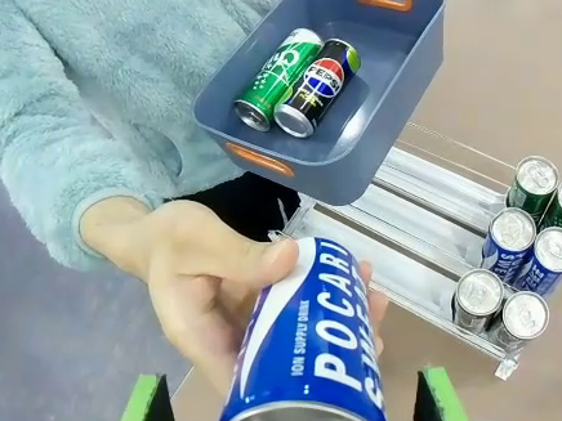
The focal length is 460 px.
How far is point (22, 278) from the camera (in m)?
1.94
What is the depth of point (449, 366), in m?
0.56
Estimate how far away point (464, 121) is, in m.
0.69
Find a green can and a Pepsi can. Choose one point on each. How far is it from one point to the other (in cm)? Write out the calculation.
Green can: pixel (302, 45), depth ≈ 50.5 cm
Pepsi can: pixel (302, 108), depth ≈ 47.6 cm
Difference in the image plane ≈ 8.6 cm
Depth difference = 50.5 − 47.6 = 2.9 cm
Straight-line distance = √(difference in the image plane² + depth difference²) = √(8.6² + 2.9²) = 9.1 cm
